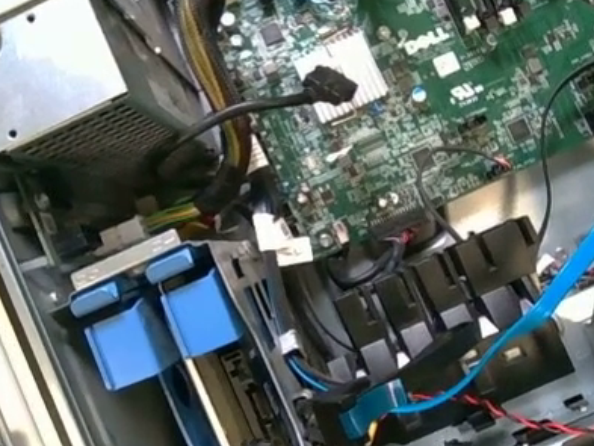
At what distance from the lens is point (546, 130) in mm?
349

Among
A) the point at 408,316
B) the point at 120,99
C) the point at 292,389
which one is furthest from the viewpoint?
the point at 408,316

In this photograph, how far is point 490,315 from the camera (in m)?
0.273

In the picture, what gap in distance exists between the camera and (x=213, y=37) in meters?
0.288

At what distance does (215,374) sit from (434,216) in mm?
162

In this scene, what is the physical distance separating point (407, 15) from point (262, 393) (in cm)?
24.5

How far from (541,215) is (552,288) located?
0.146 metres

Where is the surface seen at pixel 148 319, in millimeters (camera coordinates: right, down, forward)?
(-57, 37, 230)

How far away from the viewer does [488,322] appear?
0.892 feet

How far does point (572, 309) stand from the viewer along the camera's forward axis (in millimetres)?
269

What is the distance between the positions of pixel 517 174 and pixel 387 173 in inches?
3.26

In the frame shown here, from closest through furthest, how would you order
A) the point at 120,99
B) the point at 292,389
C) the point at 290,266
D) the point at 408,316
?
the point at 120,99 < the point at 292,389 < the point at 408,316 < the point at 290,266

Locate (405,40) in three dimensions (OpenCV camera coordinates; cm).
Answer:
(6.6, -11.0, 35.8)

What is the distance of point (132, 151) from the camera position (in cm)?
28.7

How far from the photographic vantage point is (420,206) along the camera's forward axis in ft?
1.155

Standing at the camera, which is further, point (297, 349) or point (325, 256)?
point (325, 256)

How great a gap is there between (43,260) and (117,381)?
5.8cm

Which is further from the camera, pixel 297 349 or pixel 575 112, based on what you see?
pixel 575 112

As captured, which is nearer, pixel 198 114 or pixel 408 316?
pixel 408 316

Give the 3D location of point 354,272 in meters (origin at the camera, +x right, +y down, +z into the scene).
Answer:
(0.035, 0.030, 0.357)

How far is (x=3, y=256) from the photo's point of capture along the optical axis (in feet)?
0.711

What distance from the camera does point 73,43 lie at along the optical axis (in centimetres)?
22.1

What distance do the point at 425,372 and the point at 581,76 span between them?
0.243m
